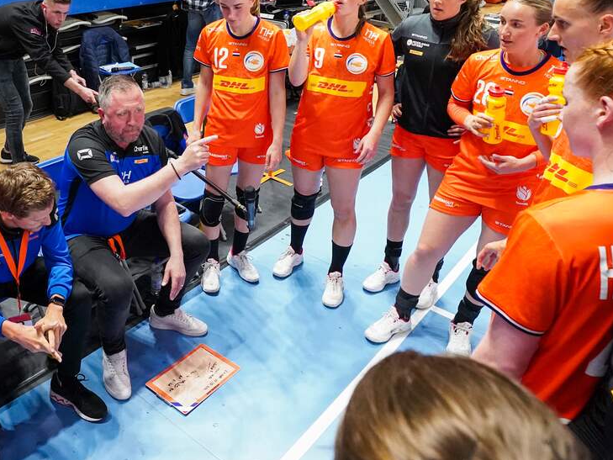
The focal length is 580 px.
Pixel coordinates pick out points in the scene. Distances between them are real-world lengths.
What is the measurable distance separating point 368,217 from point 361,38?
1.91 m

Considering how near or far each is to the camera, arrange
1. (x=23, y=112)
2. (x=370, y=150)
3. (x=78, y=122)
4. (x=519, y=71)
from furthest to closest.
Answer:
1. (x=78, y=122)
2. (x=23, y=112)
3. (x=370, y=150)
4. (x=519, y=71)

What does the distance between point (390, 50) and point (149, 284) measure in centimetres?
197

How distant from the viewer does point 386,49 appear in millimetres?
3379

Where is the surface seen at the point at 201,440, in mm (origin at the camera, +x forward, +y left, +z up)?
(2732, 498, -993)

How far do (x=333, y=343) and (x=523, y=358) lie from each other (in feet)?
6.78

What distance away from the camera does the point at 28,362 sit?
304 centimetres

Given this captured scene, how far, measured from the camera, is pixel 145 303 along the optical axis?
348 centimetres

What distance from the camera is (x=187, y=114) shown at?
14.5 feet

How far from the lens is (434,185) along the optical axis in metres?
3.61

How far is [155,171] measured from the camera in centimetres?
310

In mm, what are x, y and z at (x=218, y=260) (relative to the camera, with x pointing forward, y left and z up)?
(4099, 628, -214)

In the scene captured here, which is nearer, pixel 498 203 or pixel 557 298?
pixel 557 298

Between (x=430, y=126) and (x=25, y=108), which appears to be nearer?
(x=430, y=126)

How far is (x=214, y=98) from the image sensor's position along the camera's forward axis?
144 inches

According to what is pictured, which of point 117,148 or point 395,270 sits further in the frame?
point 395,270

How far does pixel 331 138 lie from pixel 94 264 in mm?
1546

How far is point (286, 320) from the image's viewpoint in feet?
11.9

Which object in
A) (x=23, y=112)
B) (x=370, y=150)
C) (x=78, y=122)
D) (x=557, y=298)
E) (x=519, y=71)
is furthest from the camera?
(x=78, y=122)

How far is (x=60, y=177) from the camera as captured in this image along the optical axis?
3.30 m

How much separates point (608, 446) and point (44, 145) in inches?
237

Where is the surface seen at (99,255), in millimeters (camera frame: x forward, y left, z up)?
(2947, 1068, -130)

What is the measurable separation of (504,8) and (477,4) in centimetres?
45
